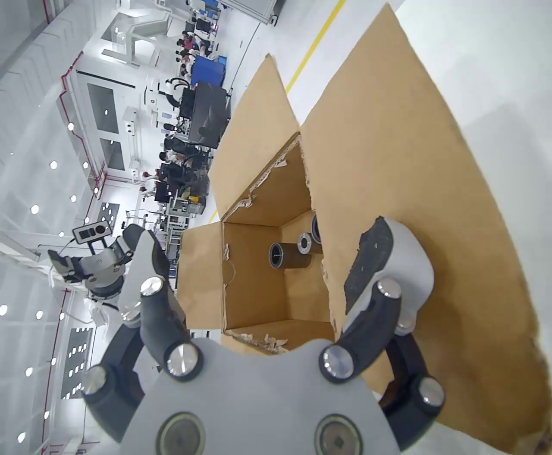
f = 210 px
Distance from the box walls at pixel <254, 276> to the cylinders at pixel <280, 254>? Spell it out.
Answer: ten centimetres
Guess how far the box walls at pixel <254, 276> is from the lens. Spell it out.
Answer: forty-five centimetres
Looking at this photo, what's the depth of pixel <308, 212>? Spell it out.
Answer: forty-four centimetres
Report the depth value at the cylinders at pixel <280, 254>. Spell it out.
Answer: thirty-nine centimetres
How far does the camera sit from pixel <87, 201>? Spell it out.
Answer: six hundred eight centimetres
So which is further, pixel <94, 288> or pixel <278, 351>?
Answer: pixel <94, 288>
